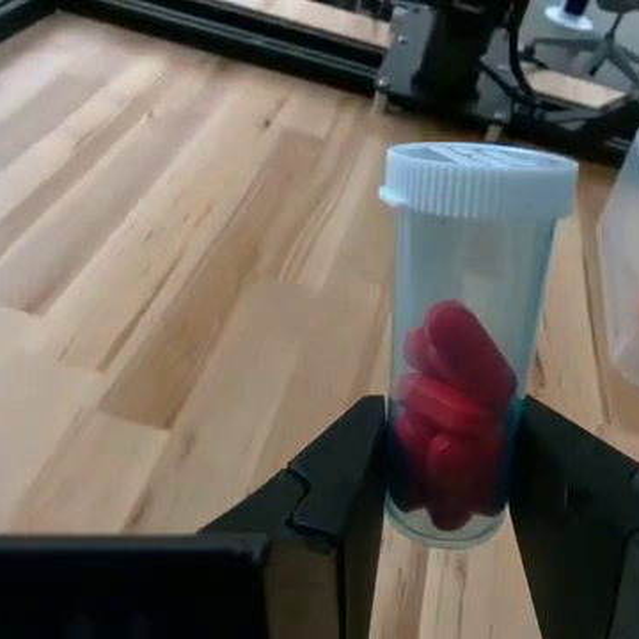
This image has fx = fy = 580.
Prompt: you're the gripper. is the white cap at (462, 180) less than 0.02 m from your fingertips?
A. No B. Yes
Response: A

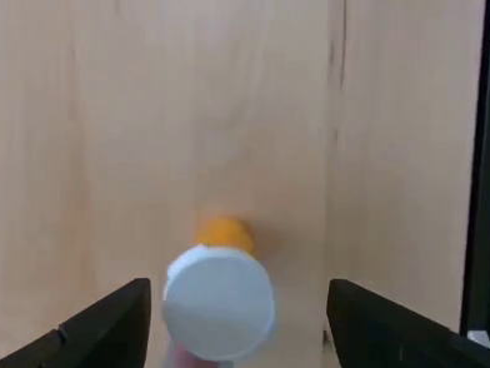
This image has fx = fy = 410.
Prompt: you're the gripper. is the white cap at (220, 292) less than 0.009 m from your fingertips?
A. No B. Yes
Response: A

